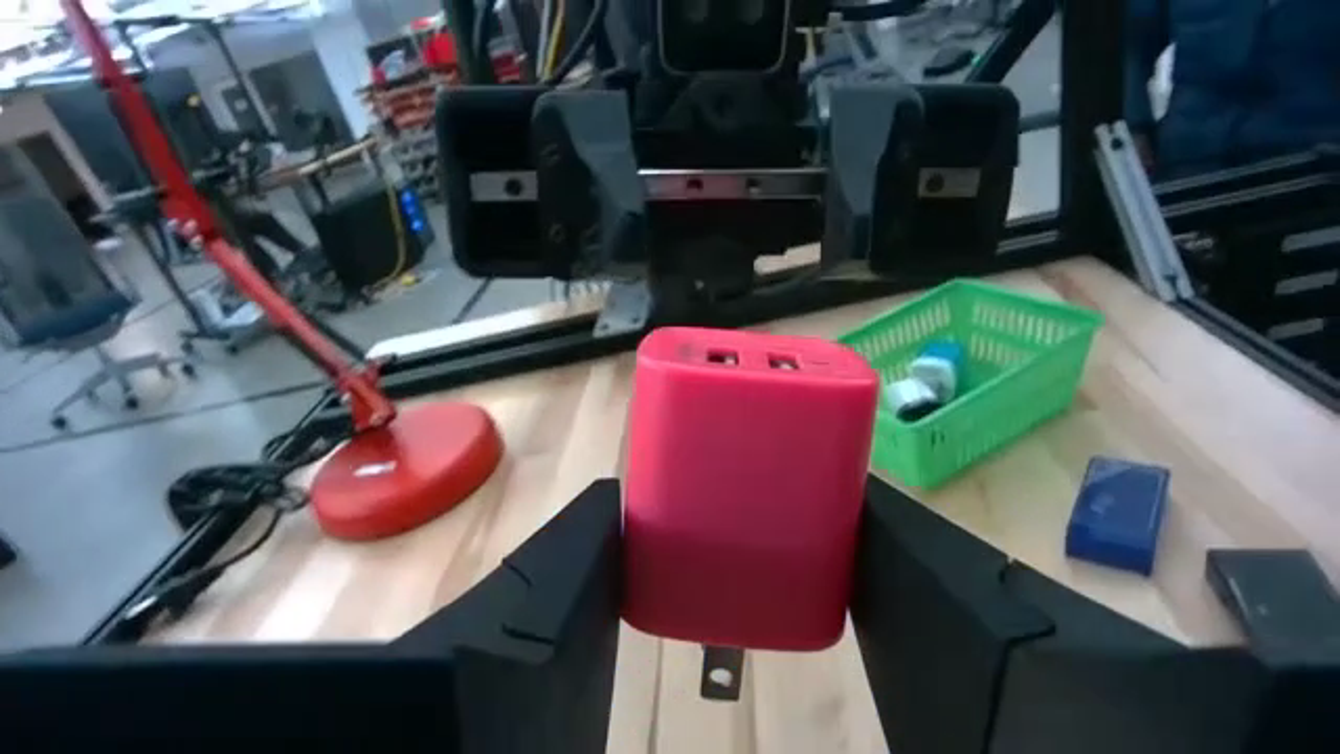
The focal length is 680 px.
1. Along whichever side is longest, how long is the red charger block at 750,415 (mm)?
44 millimeters.
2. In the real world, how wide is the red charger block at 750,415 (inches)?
1.2 inches.
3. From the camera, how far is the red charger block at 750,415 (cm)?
8.6 centimeters.
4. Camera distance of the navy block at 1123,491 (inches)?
12.6 inches.
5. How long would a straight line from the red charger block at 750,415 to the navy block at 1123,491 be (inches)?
12.4 inches.
